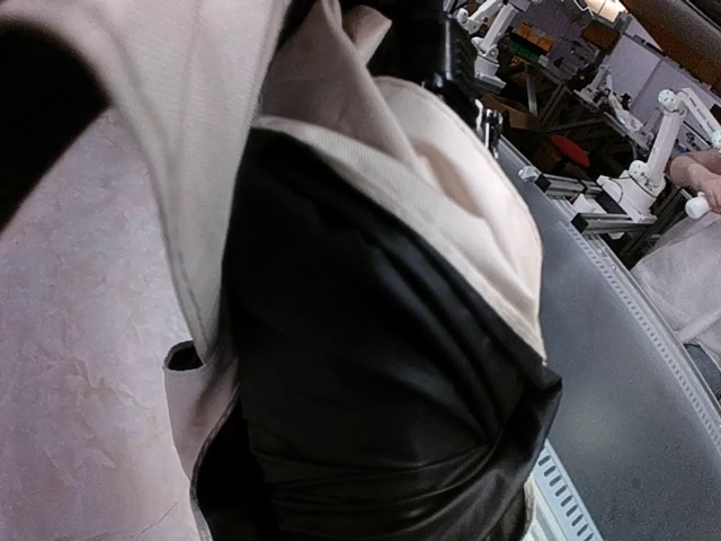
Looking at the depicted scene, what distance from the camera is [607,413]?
0.359 metres

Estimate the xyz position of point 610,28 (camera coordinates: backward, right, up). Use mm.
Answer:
(-2838, 2417, 2357)

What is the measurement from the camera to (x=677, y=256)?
67.3cm

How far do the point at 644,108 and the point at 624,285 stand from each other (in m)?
3.751

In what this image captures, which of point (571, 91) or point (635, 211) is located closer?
point (635, 211)

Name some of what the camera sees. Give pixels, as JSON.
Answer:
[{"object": "cream fabric", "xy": [372, 148]}]

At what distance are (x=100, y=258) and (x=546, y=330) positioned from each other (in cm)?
45.6

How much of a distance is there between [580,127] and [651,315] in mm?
3264

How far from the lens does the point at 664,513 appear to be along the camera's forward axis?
0.281 metres

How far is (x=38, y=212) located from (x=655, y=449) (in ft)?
2.303

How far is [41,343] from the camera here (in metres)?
0.219

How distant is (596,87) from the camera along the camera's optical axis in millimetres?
2854

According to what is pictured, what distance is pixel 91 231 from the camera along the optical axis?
30.1cm

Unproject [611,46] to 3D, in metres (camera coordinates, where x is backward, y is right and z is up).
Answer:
(-2.916, 2.433, 2.186)

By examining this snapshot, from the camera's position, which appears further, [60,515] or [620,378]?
[620,378]

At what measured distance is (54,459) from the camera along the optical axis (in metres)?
0.174

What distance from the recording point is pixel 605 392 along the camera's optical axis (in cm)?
37.9

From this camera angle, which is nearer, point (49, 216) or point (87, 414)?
point (87, 414)
